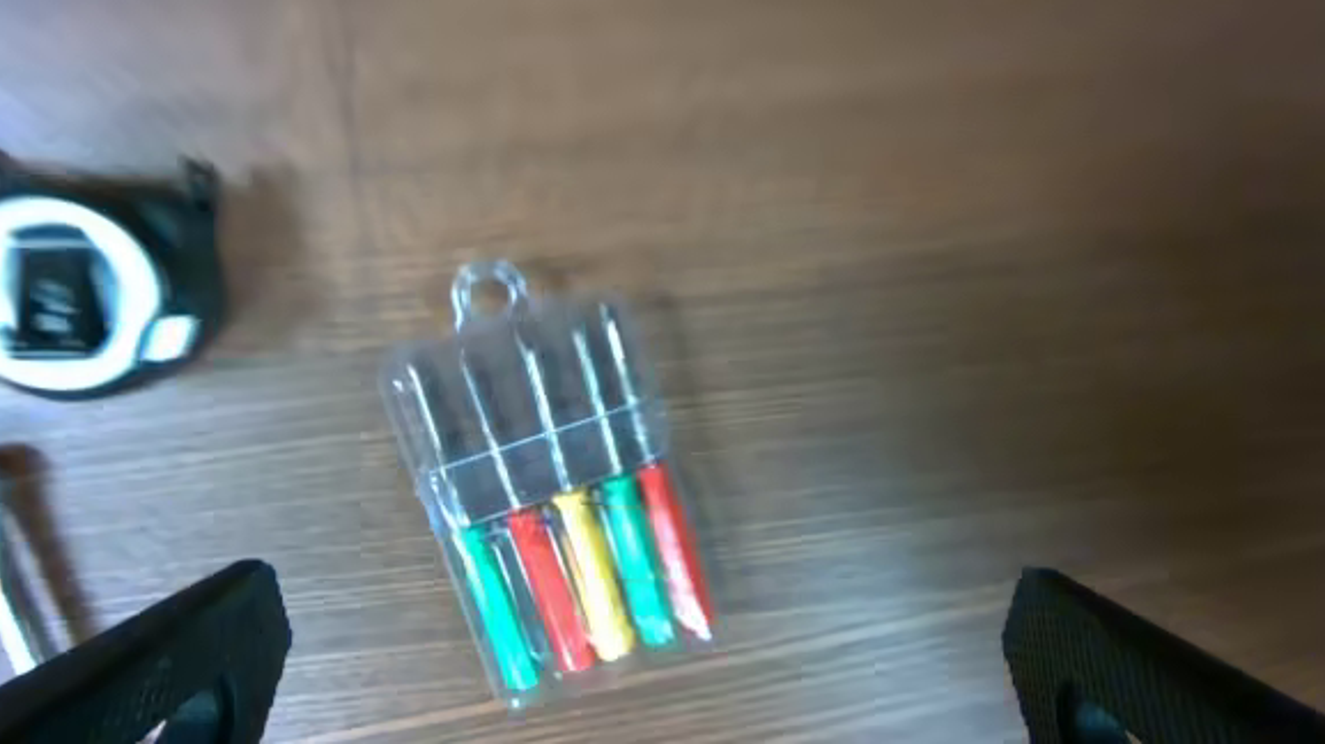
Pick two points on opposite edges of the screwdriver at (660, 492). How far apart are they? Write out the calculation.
Actual size ≈ 11.3 cm
Edges: (609, 307), (700, 636)
Apparent size = √((700 - 609)² + (636 - 307)²) = 341 px
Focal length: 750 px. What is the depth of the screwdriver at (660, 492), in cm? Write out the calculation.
Distance = focal length × actual size / apparent size = 750 × 11.3 / 341 = 24.9 cm
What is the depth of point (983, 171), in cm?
24.0
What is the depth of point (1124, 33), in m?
0.241
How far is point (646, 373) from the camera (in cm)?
23.2
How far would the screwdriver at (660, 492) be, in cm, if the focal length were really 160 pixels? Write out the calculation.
Distance = focal length × actual size / apparent size = 160 × 11.3 / 341 = 5.3 cm
